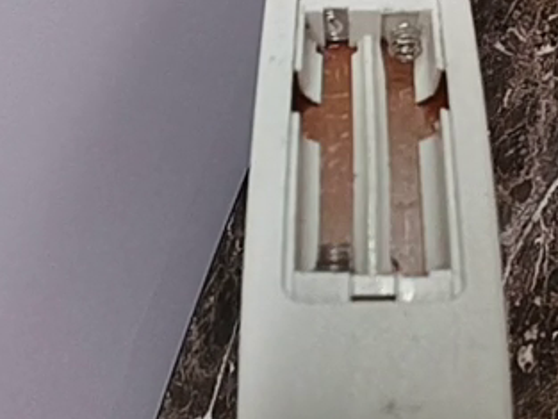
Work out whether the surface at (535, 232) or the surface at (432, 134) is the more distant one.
the surface at (535, 232)
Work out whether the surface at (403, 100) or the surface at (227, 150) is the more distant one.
the surface at (227, 150)
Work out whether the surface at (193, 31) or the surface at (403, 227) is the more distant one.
the surface at (193, 31)
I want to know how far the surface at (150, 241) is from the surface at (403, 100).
56.1 centimeters
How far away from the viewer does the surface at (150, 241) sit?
63.0 centimeters
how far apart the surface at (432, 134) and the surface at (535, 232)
30.2 centimeters
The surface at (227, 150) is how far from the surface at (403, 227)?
59.7 centimeters
